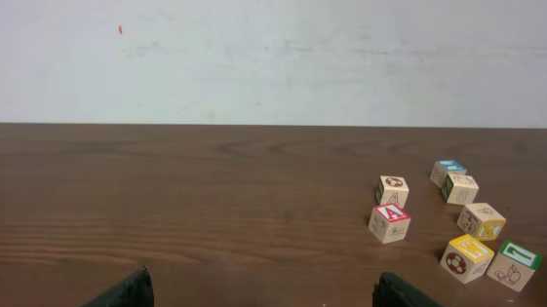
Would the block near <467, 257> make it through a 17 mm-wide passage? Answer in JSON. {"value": false}
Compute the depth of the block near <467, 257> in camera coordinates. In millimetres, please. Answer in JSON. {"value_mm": 292}
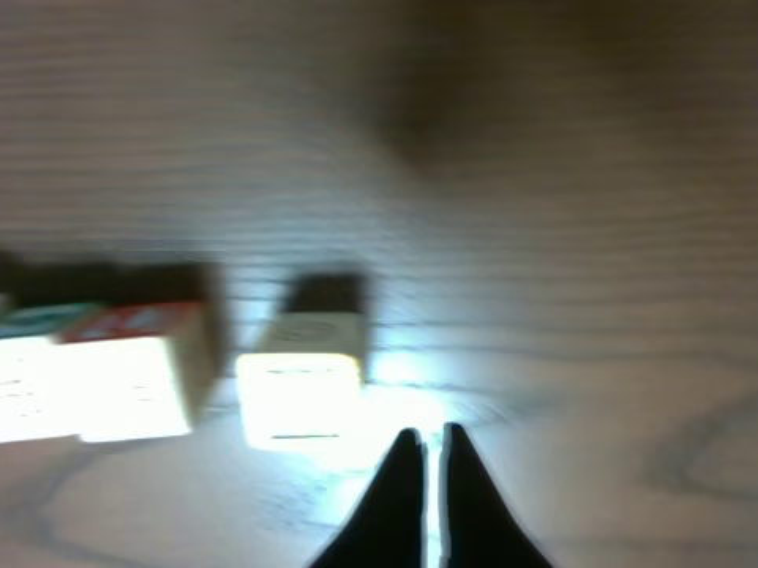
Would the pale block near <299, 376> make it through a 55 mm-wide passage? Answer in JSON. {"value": true}
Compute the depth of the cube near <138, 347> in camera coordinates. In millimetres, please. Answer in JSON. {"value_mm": 137}
